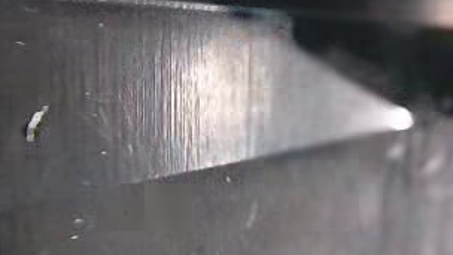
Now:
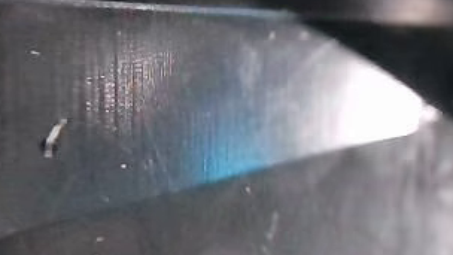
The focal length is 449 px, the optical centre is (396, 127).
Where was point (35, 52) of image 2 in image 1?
moved
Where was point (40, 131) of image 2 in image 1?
moved
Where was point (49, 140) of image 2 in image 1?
moved
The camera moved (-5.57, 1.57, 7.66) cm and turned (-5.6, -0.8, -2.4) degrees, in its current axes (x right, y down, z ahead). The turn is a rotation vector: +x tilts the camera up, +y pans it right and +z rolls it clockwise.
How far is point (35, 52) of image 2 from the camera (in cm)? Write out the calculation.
Match in image 1: it moved, so can't triangulate
Estimated depth ≈ 6.8 cm
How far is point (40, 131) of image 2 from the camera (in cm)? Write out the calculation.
Match in image 1: it moved, so can't triangulate
Estimated depth ≈ 6.9 cm
